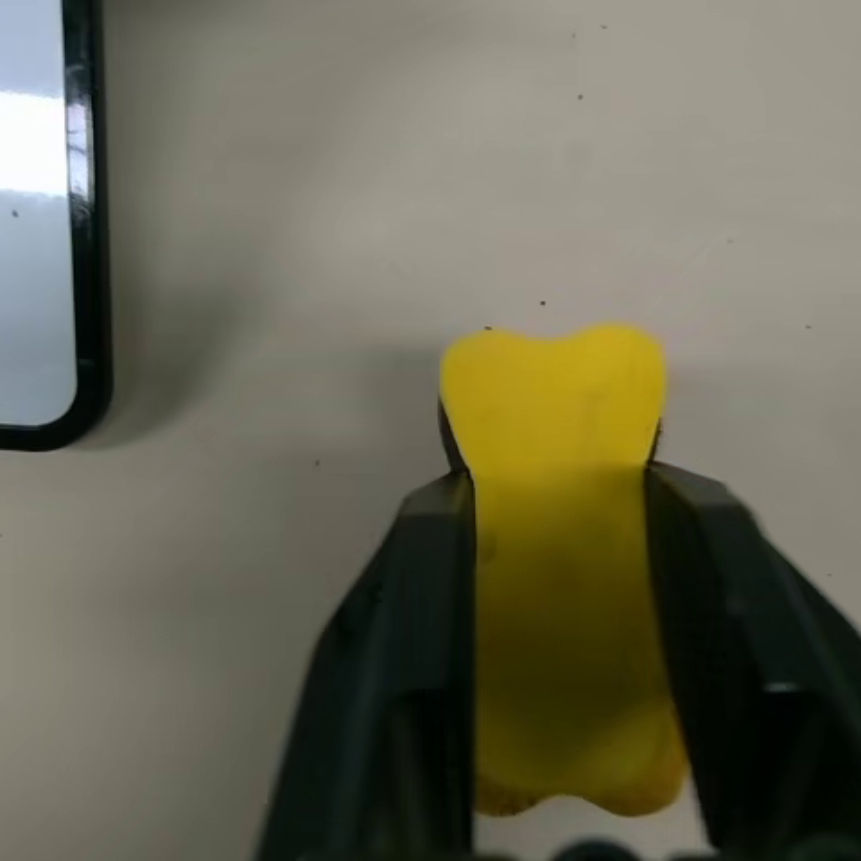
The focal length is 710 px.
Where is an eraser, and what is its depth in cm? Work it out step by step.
Position in the image: (558, 522)
Edges: (550, 338), (576, 794)
Size in pixels = √((576 - 550)² + (794 - 338)²) = 457 px
Physical size ≈ 6.2 cm
Depth = focal length · physical size / size in pixels = 710 · 6.2 / 457 = 9.6 cm
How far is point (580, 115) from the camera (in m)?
0.146
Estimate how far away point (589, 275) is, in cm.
13.9
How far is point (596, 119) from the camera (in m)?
0.146
